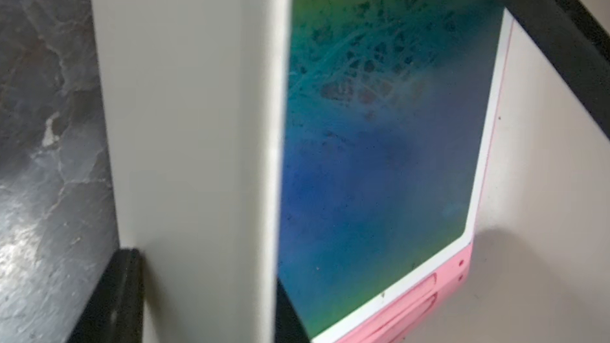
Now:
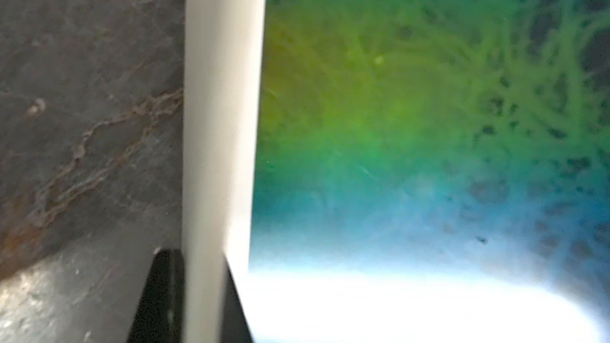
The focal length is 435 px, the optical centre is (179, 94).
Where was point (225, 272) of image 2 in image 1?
moved
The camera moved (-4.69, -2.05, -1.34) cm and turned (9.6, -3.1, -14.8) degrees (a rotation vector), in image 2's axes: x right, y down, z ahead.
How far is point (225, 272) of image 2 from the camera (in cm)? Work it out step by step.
Same point in image 1: it moved, so can't triangulate
Depth by eye ≈ 8.9 cm
